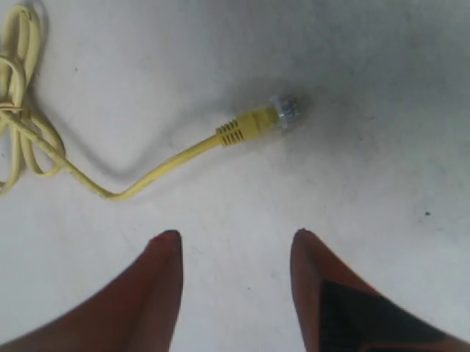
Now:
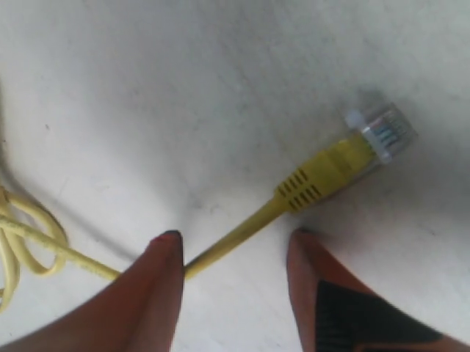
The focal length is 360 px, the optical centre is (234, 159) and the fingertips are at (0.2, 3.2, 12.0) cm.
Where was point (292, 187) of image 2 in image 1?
[227, 129]
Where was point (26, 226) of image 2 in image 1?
[38, 135]
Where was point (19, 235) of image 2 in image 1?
[30, 139]
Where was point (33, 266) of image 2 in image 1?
[34, 167]
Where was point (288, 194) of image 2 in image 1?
[224, 133]
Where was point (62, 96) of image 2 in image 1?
[93, 49]
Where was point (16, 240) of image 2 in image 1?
[27, 143]
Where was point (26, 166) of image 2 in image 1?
[50, 96]
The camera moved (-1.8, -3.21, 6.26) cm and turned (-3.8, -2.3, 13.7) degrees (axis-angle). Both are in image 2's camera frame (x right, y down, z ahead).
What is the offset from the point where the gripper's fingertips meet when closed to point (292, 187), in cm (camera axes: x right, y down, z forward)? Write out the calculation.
Same point in image 1: (227, 129)
Lens distortion: small
Without the rotation = (227, 129) rotated by (3.8, 2.3, -13.7) degrees = (232, 106)
Parallax in y = 106 − 187 = -81 px
Pixels from centre = 106 − 159 = -53 px
Depth = (focal length × move down − pixels from centre × move ahead) ÷ parallax = (360 × (-3.21) − (-53) × 6.26) ÷ (-81) = (-1155.6 − (-331.78)) ÷ (-81) = -823.82 ÷ (-81) = 10.2 cm
Right of the camera = (x − centre x) × depth ÷ focal length = (292 − 234) × 10.2 ÷ 360 = 1.6 cm
Down from the camera = (y − centre y) × depth ÷ focal length = (187 − 159) × 10.2 ÷ 360 = 0.8 cm
From the fingertips = (right, down, depth) − fingertips = (1.6, 0.8, 10.2) − (0.2, 3.2, 12.0) = (1.4, -2.4, -1.8) cm
Is that point where the fingertips would close? no
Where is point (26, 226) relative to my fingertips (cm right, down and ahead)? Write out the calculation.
Same point in image 1: (38, 135)
Lens distortion: small
Without the rotation = (38, 135) rotated by (3.8, 2.3, -13.7) degrees = (53, 157)
Parallax in y = 157 − 226 = -69 px
Pixels from centre = 157 − 159 = -2 px
Depth = (focal length × move down − pixels from centre × move ahead) ÷ parallax = (360 × (-3.21) − (-2) × 6.26) ÷ (-69) = (-1155.6 − (-12.52)) ÷ (-69) = -1143.08 ÷ (-69) = 16.6 cm
Right of the camera = (x − centre x) × depth ÷ focal length = (26 − 234) × 16.6 ÷ 360 = -9.6 cm
Down from the camera = (y − centre y) × depth ÷ focal length = (226 − 159) × 16.6 ÷ 360 = 3.1 cm
From the fingertips = (right, down, depth) − fingertips = (-9.6, 3.1, 16.6) − (0.2, 3.2, 12.0) = (-9.8, -0.1, 4.6) cm
Is that point where the fingertips would close? no
